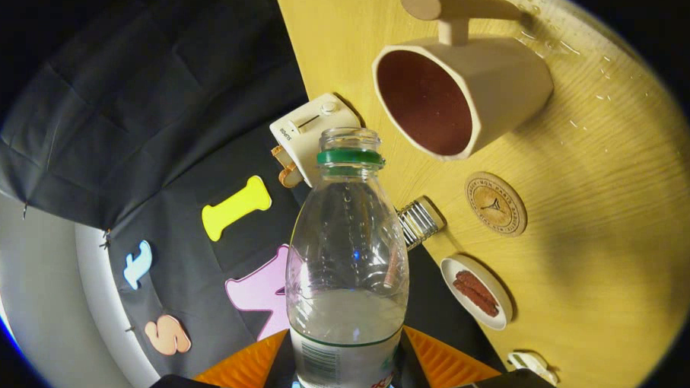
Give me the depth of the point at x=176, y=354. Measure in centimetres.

~59.5 centimetres

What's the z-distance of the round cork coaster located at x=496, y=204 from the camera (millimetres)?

~267 millimetres

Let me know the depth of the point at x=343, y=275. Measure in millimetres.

~96 millimetres

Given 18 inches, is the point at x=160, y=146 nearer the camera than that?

nope

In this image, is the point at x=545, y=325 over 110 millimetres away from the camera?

yep

